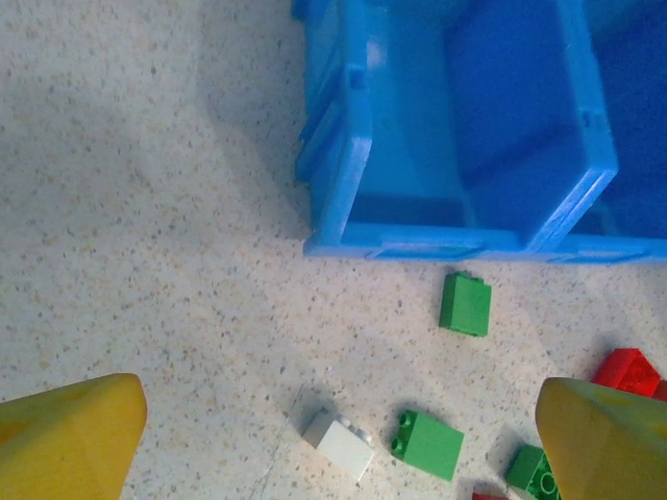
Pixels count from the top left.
After swapping the positions of the white lego at [344, 443] and the green brick at [528, 474] in an editor, which side of the green brick at [528, 474] is the white lego at [344, 443] on, right or left?
Answer:
Right.
To bring the white lego at [344, 443] toward the green brick at [528, 474], should the gripper drag it leftward in the image?
Answer:
No.
